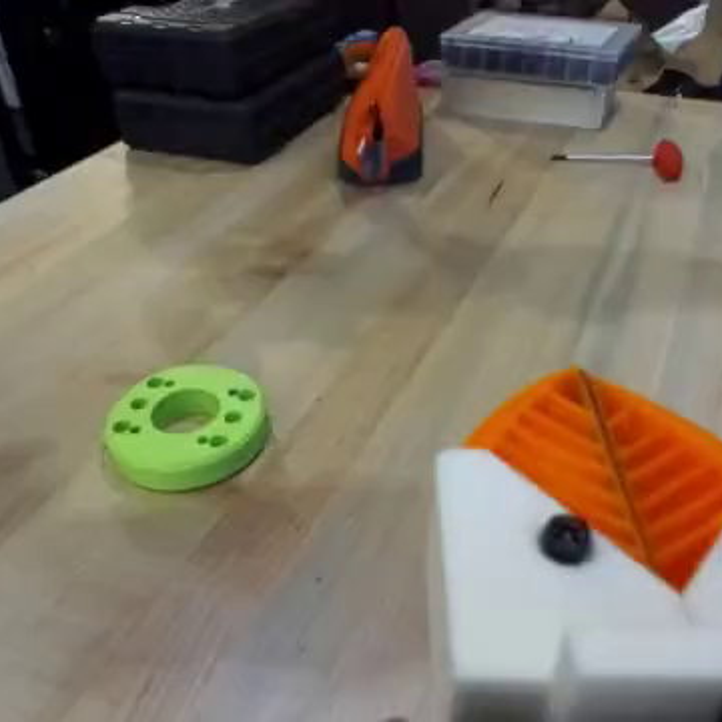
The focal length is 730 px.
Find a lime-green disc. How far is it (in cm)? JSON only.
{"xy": [189, 428], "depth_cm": 42.1}
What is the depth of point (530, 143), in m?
0.769
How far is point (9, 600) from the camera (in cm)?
33.4
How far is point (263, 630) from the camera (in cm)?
32.0
